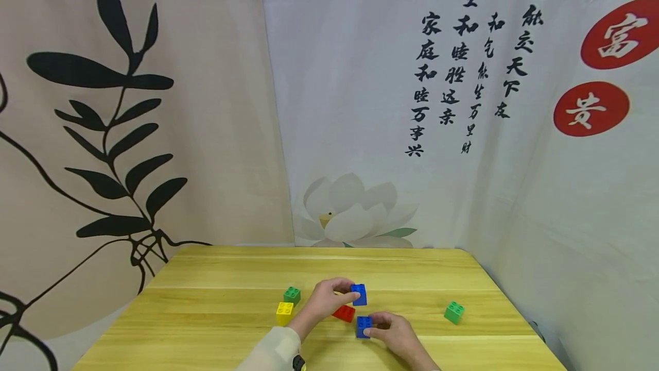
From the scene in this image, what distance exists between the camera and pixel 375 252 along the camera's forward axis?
2.723 feet

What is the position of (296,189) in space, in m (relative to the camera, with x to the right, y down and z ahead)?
(-0.112, 0.011, 0.738)

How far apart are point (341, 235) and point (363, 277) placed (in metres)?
0.175

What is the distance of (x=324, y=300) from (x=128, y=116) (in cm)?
63.5

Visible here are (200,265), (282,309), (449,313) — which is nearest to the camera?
(282,309)

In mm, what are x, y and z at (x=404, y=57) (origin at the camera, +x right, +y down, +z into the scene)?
(165, -333, 577)

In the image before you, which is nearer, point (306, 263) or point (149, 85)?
point (149, 85)

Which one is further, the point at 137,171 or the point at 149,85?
the point at 137,171

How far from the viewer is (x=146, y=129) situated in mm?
611

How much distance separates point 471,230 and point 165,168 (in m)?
0.962

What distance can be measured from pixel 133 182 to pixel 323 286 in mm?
557

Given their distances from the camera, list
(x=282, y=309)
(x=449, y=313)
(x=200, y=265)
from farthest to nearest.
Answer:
1. (x=200, y=265)
2. (x=449, y=313)
3. (x=282, y=309)

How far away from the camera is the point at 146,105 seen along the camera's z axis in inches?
23.24

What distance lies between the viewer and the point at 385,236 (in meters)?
0.841

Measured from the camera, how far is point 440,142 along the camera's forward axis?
0.680 m

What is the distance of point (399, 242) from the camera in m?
0.854

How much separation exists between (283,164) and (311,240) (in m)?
0.319

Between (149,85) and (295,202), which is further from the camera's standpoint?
(295,202)

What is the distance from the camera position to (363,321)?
554 millimetres

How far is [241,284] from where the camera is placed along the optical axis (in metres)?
0.682

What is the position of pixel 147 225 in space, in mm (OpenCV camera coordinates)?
(-497, 117, 655)

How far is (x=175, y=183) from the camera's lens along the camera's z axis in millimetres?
713

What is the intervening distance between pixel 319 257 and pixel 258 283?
20.1 centimetres
